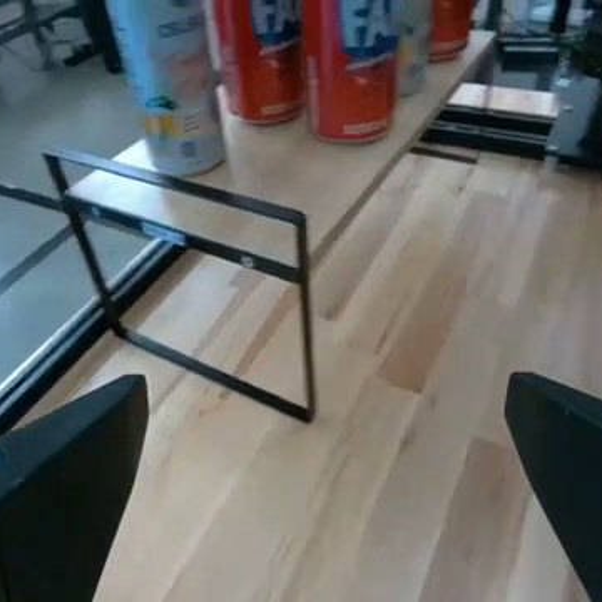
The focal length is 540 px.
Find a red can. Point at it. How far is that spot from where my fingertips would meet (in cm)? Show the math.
Where the fingertips would meet: at (333, 400), depth ≈ 11.0 cm
Red can: at (348, 25), depth ≈ 33.5 cm
Ahead = object depth − fingertip depth = 33.5 − 11.0 = 22.5 cm
Right of the fingertips ≈ 3.1 cm
Down from the fingertips ≈ -19.3 cm
Total distance = √(ahead² + right² + down²) = √(22.5² + 3.1² + (-19.3)²) = 29.8 cm
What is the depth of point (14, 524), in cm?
6.3
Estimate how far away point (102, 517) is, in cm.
8.7
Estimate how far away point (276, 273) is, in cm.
31.4
